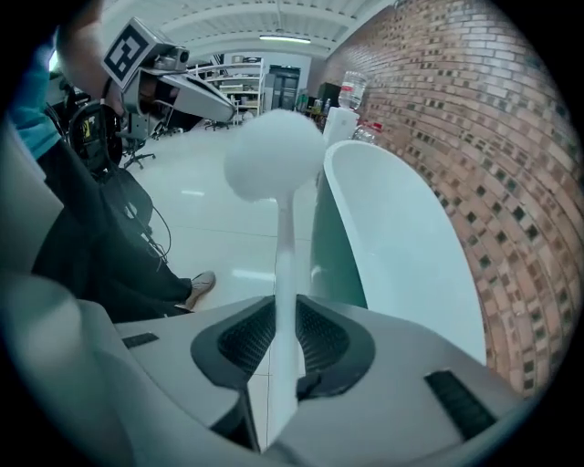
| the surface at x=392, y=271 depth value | 60.9 cm |
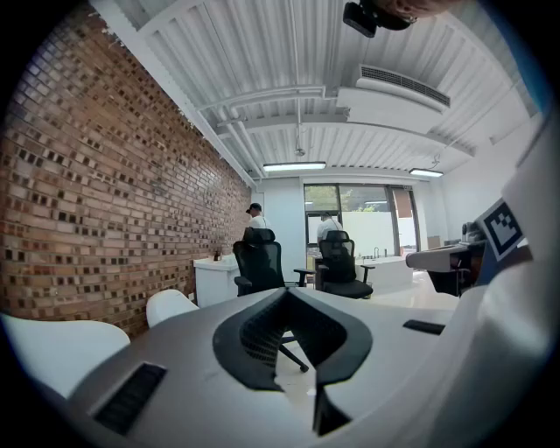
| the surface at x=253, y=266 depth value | 124.4 cm |
